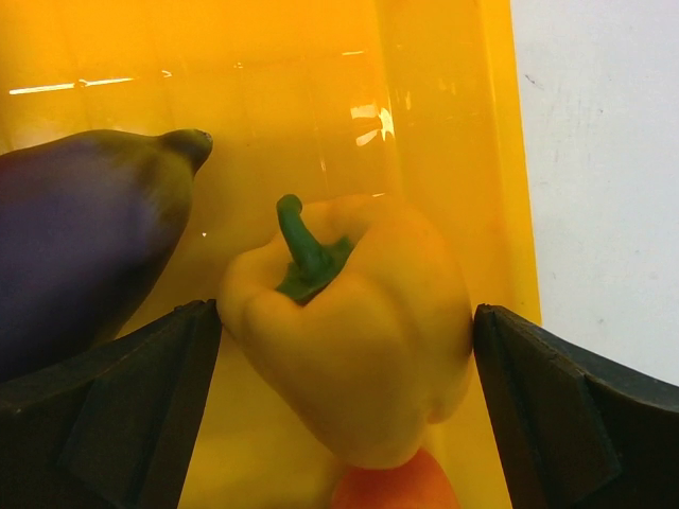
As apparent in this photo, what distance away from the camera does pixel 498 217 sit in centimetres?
14.3

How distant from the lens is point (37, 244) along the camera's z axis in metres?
0.107

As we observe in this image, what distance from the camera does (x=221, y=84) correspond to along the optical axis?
0.539 feet

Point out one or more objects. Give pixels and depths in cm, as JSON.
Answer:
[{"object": "yellow pepper", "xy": [364, 319], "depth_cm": 11.6}, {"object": "purple eggplant", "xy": [24, 287], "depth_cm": 10.4}]

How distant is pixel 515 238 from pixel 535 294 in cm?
2.1

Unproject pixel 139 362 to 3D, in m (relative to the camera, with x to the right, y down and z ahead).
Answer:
(-0.041, 0.022, 0.096)

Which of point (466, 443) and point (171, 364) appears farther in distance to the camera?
point (466, 443)

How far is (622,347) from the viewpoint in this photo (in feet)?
0.841

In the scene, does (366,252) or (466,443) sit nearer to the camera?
(366,252)

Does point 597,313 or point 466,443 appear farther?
point 597,313

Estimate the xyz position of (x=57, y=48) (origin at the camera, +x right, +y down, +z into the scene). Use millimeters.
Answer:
(-89, -65, 147)

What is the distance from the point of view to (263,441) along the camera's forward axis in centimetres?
18.9

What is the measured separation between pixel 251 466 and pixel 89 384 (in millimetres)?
127

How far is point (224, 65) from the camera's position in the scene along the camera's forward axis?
0.164 metres

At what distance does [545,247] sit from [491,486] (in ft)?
0.376

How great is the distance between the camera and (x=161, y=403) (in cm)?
10.7

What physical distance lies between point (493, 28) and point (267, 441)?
0.171 meters

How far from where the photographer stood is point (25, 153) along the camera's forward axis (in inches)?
4.68
